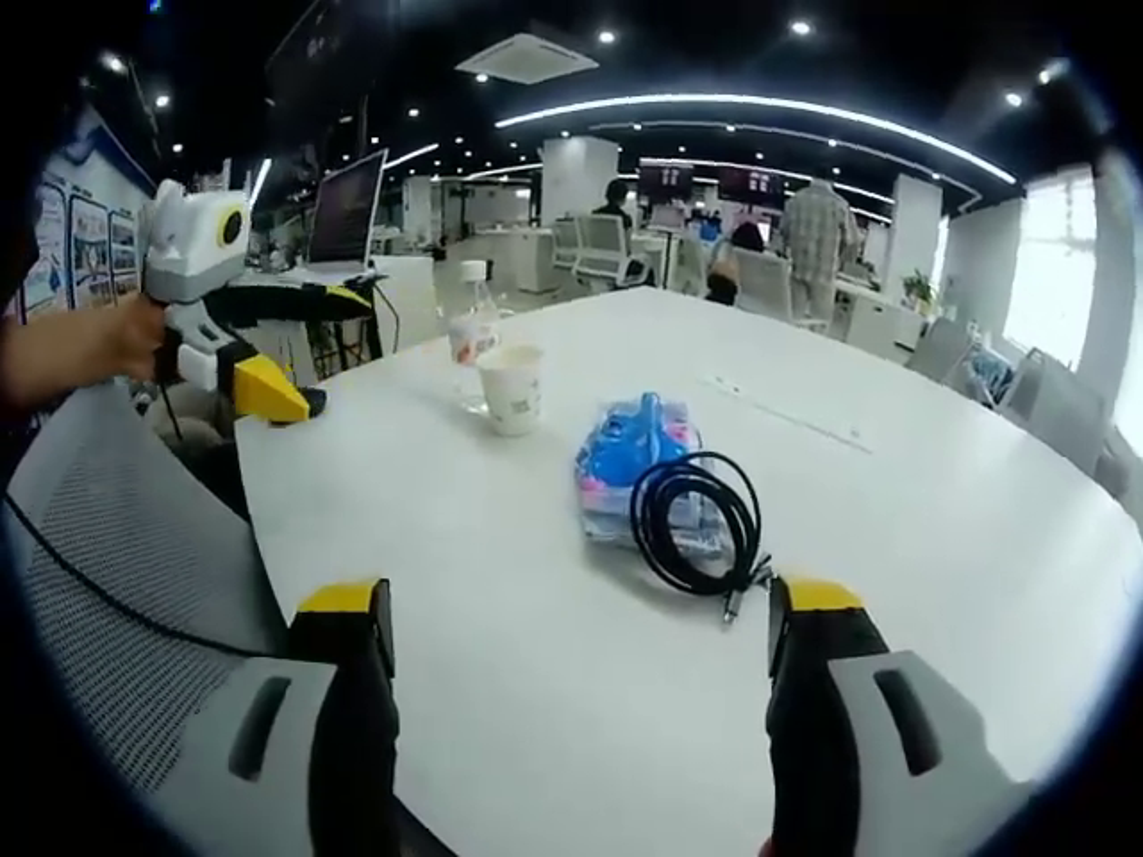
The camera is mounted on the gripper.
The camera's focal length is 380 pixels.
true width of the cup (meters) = 0.06
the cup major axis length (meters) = 0.10
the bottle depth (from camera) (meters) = 0.40
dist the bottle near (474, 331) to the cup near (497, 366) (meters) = 0.05
